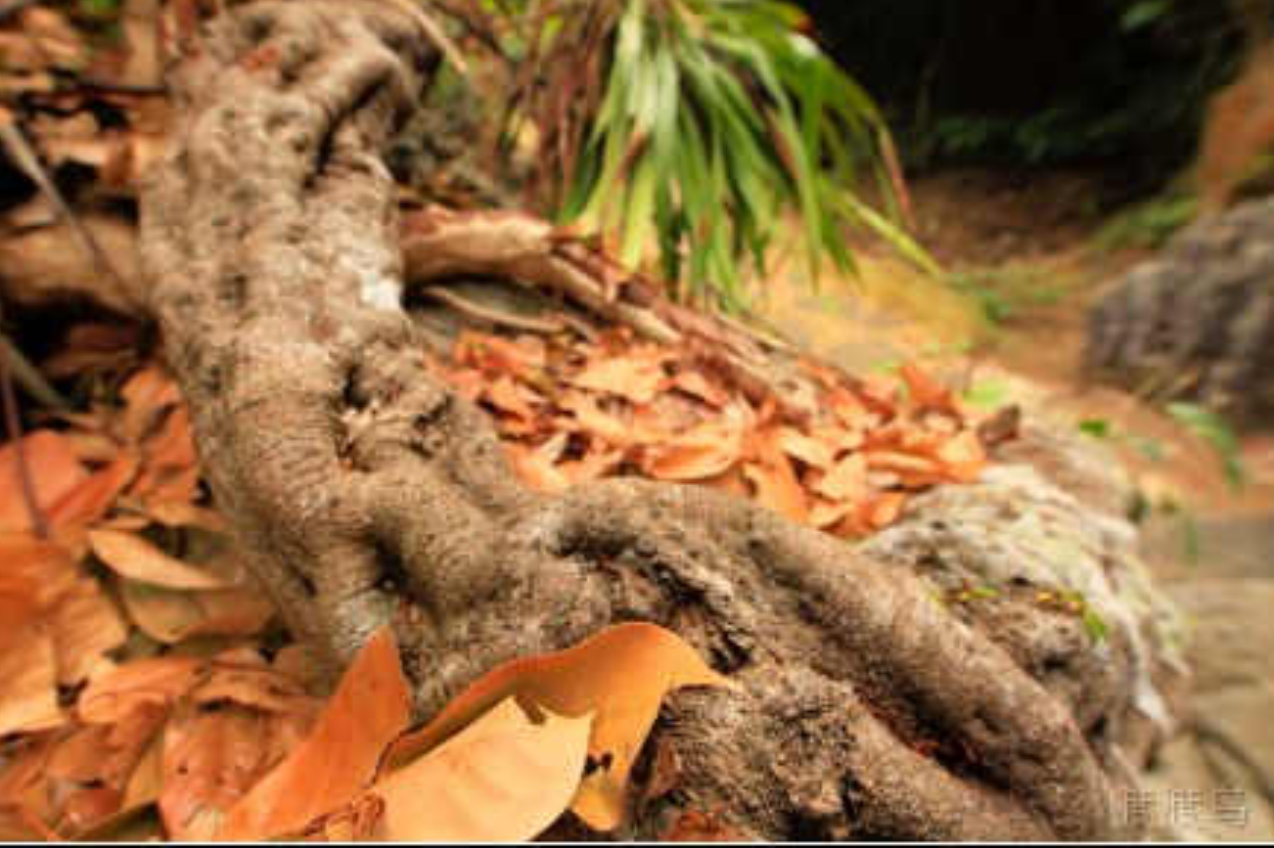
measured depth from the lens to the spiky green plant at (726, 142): 35.3 inches
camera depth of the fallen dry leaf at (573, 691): 11.7 inches
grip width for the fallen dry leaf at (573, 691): 2.5 inches
